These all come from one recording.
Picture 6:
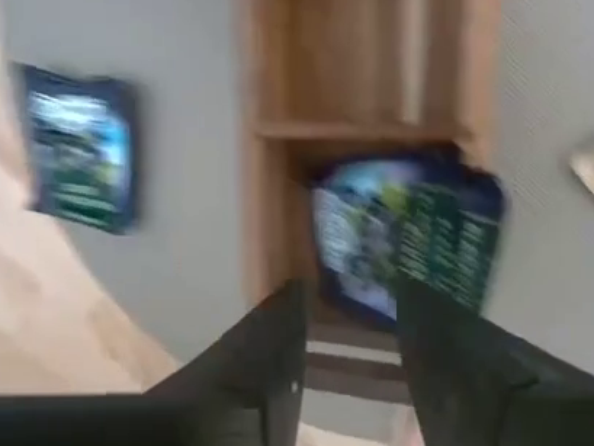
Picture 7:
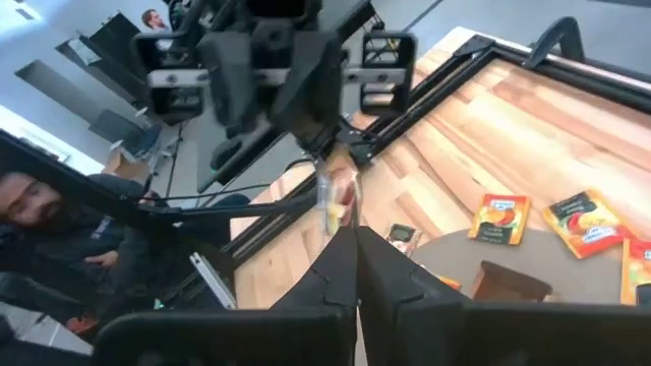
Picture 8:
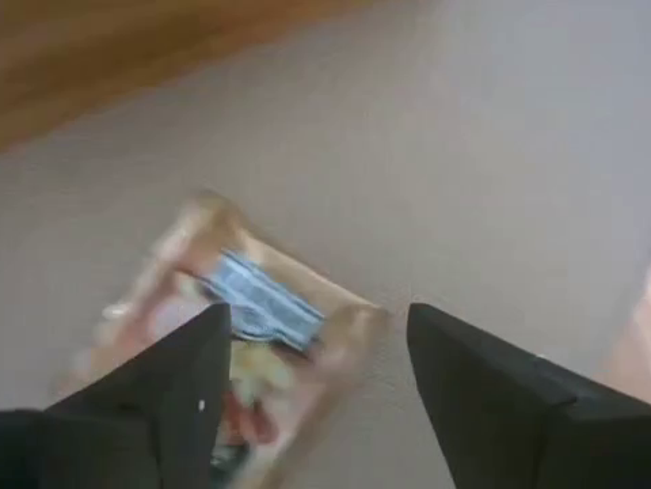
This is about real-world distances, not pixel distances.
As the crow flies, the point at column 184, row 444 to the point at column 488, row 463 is 2.0 inches.
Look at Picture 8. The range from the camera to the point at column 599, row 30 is 6.0 inches.
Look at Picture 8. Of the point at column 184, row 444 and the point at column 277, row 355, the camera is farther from the point at column 277, row 355.
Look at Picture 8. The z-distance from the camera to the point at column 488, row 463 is 3.0 inches.
